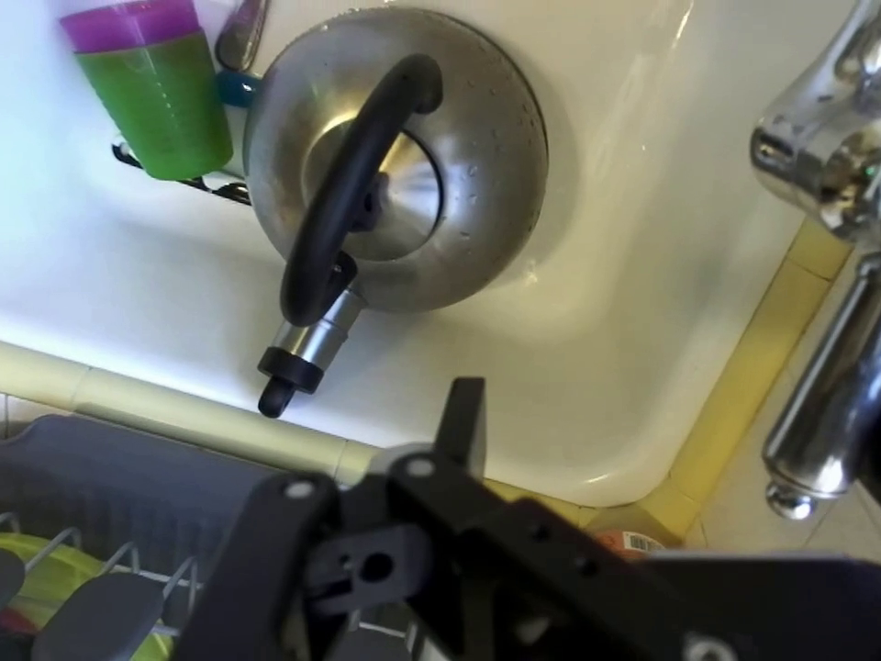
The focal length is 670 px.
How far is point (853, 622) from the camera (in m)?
0.084
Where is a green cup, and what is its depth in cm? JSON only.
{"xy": [166, 119], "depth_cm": 42.7}
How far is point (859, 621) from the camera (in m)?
0.084
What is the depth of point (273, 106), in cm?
38.2
